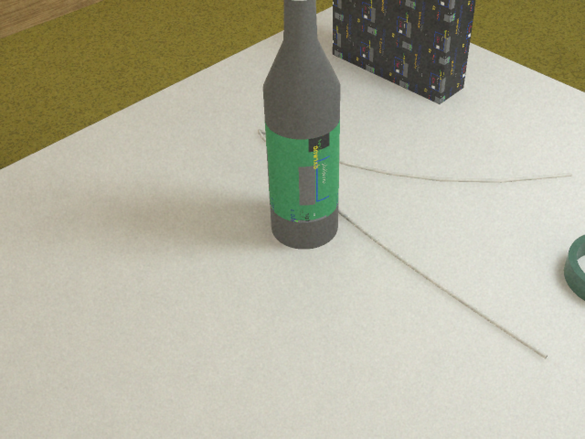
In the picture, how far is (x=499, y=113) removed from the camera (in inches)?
41.45

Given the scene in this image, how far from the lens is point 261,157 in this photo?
99.7cm

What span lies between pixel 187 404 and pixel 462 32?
1.962ft

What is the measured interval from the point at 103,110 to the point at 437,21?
1.943 m

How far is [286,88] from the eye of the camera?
745mm

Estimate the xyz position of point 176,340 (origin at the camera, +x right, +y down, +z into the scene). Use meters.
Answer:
(-0.114, 0.120, 0.783)

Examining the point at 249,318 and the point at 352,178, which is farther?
the point at 352,178

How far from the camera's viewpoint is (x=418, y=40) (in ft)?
3.414

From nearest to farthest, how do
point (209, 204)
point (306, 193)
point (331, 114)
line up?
point (331, 114)
point (306, 193)
point (209, 204)

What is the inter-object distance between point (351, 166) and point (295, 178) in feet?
0.612

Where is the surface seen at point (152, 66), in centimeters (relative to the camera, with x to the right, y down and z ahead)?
(-52.3, -57.0, 295.5)

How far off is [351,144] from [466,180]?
0.508 feet

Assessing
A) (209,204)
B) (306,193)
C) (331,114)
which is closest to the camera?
(331,114)

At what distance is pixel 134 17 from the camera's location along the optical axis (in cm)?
323.6

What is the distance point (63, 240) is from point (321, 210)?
295 mm

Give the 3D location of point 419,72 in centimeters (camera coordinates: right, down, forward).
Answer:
(17.0, -19.8, 106.8)

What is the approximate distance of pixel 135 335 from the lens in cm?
79.0

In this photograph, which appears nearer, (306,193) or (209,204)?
(306,193)

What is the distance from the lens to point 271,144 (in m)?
0.798

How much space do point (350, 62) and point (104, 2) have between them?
2.456 meters

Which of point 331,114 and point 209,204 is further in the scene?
point 209,204

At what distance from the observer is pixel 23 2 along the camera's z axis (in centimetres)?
312.4

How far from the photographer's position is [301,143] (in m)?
0.775
